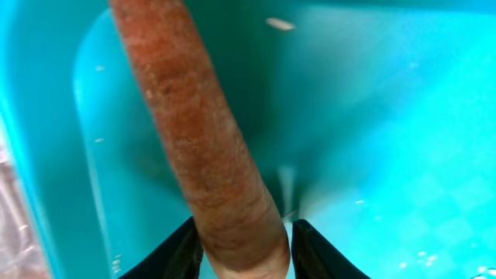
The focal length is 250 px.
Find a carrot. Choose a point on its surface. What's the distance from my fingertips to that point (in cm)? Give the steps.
Where the fingertips would meet: pixel (245, 229), depth ≈ 9.5 cm
Carrot: pixel (242, 232), depth ≈ 8.0 cm
Ahead = object depth - fingertip depth = 8.0 - 9.5 = -1.5 cm
Right of the fingertips ≈ -0.1 cm
Down from the fingertips ≈ -0.5 cm
Total distance = √(ahead² + right² + down²) = √((-1.5)² + (-0.1)² + (-0.5)²) = 1.6 cm
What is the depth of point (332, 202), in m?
0.10
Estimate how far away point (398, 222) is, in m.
0.10
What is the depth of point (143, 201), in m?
0.10
